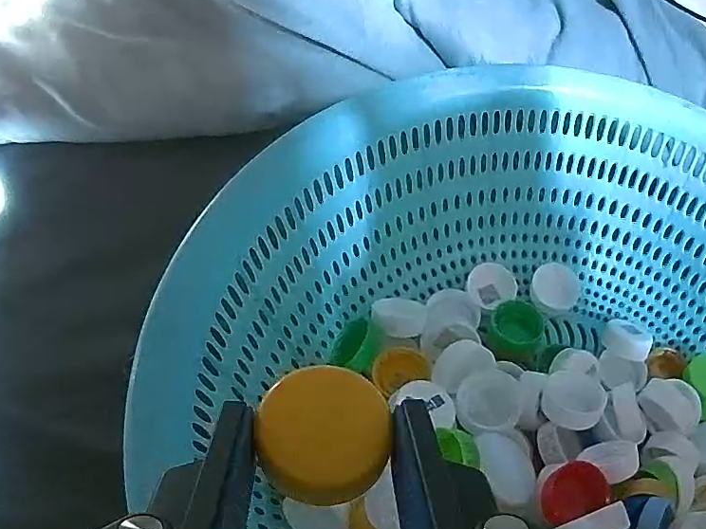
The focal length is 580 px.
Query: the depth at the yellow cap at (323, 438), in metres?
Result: 0.109 m
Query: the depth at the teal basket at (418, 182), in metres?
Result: 0.304 m
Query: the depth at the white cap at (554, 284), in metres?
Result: 0.315 m
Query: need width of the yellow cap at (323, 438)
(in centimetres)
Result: 2.7 cm
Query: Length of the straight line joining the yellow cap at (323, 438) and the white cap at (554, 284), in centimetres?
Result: 24.8 cm
